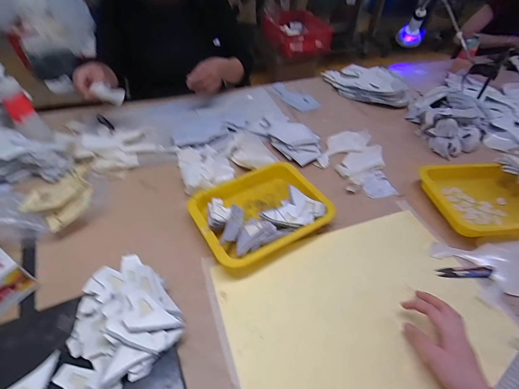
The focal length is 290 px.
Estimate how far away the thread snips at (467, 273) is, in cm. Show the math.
Edges: (435, 271), (492, 271)
Physical span: about 10.3 cm
Span in the image = 492 - 435 = 57 px
Distance from the camera = focal length * physical span / span in the image = 290 * 10.3 / 57 = 52.4 cm
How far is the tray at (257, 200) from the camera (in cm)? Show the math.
Edges: (205, 240), (311, 183)
Physical span: about 24.8 cm
Span in the image = sqrt((311 - 205)^2 + (240 - 183)^2) = 120 px
Distance from the camera = focal length * physical span / span in the image = 290 * 24.8 / 120 = 59.9 cm
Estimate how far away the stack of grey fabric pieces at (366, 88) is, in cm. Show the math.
Edges: (321, 75), (409, 90)
Physical span: about 31.4 cm
Span in the image = sqrt((409 - 321)^2 + (90 - 75)^2) = 89 px
Distance from the camera = focal length * physical span / span in the image = 290 * 31.4 / 89 = 102.3 cm
